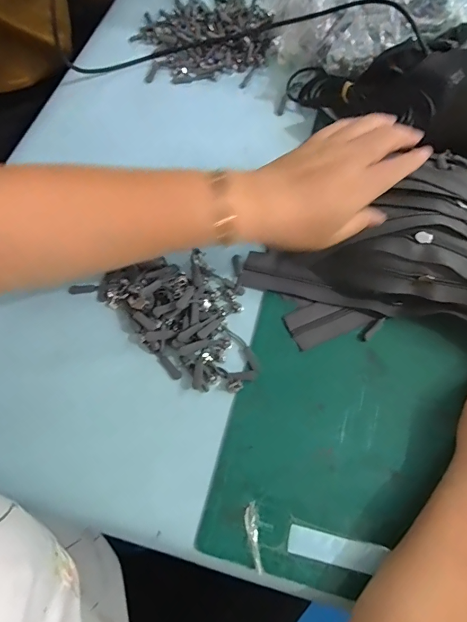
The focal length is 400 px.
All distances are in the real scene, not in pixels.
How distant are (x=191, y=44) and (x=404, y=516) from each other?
23.37 inches

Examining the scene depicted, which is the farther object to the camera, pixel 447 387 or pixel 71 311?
pixel 71 311

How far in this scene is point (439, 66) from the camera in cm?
39.6

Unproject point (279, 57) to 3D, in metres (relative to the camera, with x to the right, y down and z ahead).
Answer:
(0.058, -0.320, 0.481)

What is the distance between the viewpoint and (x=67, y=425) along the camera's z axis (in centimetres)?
36.5

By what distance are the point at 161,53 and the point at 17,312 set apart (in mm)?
385

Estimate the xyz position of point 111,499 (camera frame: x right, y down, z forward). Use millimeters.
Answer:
(-100, 154, 340)

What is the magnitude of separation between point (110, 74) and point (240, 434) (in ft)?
1.53

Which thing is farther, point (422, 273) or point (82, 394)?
point (82, 394)

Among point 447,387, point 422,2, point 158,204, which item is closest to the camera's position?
point 158,204

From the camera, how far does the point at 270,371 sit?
1.211 feet

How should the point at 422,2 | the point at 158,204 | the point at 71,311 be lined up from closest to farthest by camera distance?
the point at 158,204 → the point at 71,311 → the point at 422,2

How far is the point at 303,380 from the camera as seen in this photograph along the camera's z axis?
36.5 cm

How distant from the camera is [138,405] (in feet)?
1.20

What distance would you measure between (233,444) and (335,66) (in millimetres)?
429

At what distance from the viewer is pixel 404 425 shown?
13.78 inches

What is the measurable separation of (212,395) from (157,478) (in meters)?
0.08

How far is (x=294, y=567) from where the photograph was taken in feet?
1.03

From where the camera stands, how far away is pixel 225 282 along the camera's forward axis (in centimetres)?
40.1

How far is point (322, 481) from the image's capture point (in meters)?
0.34

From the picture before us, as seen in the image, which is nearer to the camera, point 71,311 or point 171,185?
point 171,185

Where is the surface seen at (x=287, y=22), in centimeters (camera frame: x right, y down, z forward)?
(6.6, -35.7, 46.9)

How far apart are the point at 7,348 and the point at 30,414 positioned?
67 millimetres
